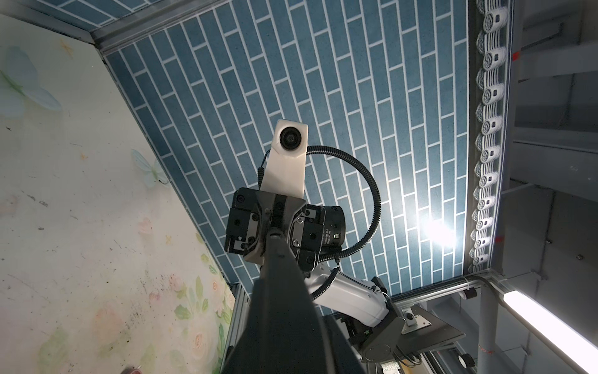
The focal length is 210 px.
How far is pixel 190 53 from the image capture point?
1.665ft

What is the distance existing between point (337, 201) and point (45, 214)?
0.612 meters

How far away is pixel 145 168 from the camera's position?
18.69 inches

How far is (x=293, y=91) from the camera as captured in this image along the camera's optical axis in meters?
0.547

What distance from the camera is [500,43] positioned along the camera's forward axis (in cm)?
52.4

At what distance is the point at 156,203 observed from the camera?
0.477 m

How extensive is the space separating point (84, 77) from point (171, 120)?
0.182 m

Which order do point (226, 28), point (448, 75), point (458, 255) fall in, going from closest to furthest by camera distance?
point (226, 28) → point (448, 75) → point (458, 255)

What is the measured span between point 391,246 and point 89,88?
88.6 centimetres

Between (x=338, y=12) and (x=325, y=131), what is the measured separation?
0.812 feet

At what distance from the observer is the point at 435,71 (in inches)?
21.33

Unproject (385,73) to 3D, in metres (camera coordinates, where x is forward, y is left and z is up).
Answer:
(0.539, -0.243, 0.315)

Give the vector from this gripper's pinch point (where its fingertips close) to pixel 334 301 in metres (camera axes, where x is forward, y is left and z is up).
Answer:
(0.245, -0.072, -0.096)

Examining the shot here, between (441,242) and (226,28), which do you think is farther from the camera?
(441,242)

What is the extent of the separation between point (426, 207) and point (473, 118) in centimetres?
26.4

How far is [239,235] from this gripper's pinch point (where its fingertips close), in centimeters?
12.0

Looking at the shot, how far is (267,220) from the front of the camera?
17.5 cm

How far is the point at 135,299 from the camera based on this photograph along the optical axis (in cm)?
35.5

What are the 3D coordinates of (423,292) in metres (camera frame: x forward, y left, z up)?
(0.820, -0.518, -0.322)

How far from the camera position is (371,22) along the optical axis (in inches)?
19.62

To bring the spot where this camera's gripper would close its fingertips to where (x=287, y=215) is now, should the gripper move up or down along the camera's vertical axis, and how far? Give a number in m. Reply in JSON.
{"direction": "up", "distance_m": 0.041}

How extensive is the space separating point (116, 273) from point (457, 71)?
85.7 centimetres

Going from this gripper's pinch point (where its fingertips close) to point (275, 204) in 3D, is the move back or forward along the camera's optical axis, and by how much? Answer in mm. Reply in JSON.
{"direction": "forward", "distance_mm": 93}

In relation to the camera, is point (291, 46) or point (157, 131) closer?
point (291, 46)

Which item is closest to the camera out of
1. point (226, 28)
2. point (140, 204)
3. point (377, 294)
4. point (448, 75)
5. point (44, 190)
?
point (44, 190)

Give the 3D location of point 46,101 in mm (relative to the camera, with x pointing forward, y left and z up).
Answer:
(313, 364, 146)

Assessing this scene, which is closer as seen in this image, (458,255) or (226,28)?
(226,28)
